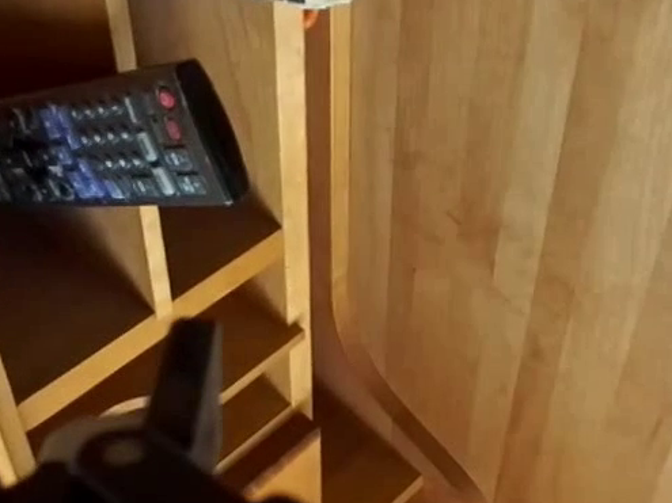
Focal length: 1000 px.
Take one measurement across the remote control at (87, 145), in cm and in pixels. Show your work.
Real span ≈ 5.0 cm
Endpoints: (77, 84), (98, 205)
Span in the image = sqrt((98 - 77)^2 + (205 - 84)^2) = 123 px
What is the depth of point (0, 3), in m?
0.417
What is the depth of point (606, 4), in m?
0.501
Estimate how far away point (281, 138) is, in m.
0.470
